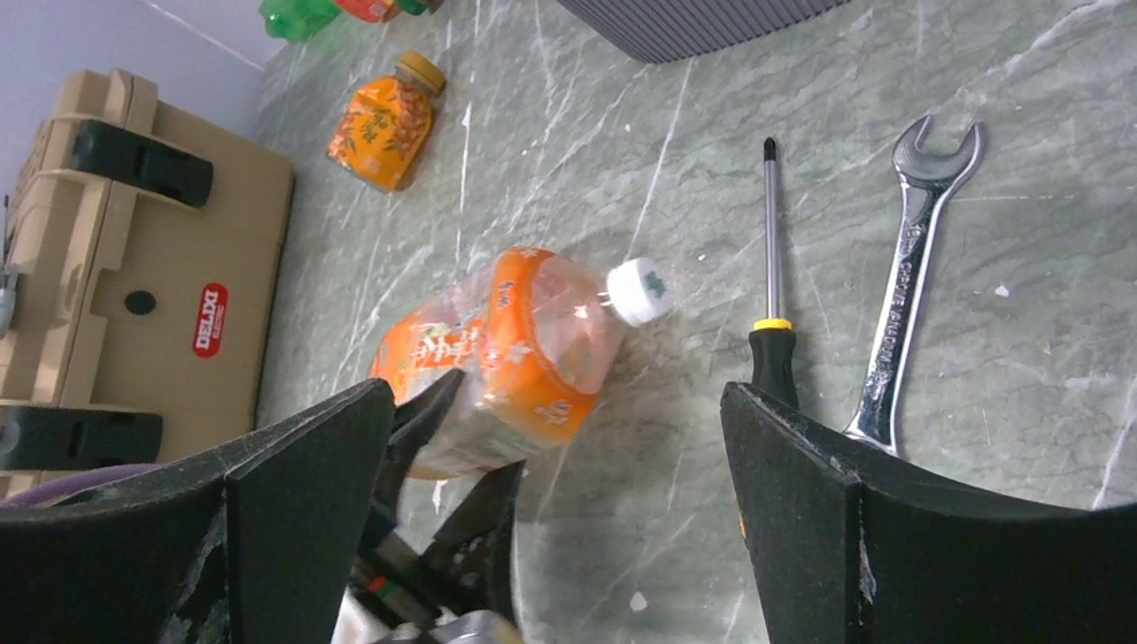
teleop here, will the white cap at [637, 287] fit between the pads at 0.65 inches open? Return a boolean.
False

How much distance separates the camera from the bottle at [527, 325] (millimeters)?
275 millimeters

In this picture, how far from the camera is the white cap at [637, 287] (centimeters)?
27.0 centimeters

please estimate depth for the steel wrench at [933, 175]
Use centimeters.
24.3 centimeters

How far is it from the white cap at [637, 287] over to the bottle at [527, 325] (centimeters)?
5.5 centimeters

